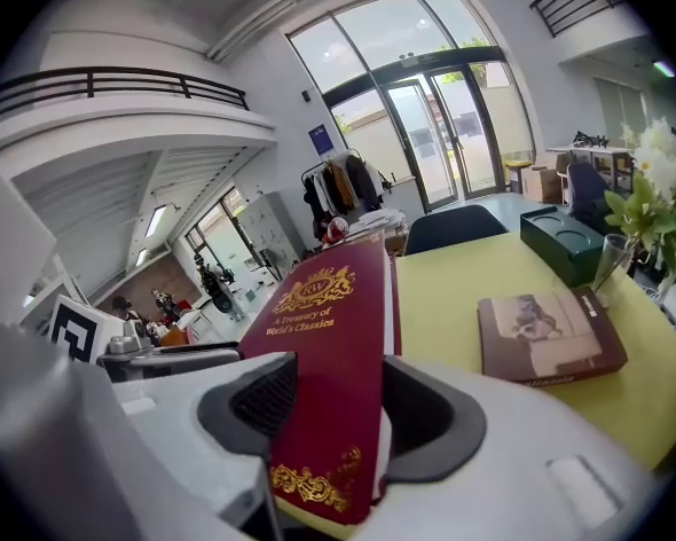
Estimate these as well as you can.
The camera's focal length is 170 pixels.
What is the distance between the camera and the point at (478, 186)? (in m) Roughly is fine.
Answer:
about 2.49 m
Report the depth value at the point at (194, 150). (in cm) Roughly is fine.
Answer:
about 180 cm
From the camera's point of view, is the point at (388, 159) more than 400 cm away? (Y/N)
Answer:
N
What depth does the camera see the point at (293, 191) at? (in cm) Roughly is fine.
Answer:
about 307 cm
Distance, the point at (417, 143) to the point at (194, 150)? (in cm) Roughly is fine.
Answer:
about 355 cm
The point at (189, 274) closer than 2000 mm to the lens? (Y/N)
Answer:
N
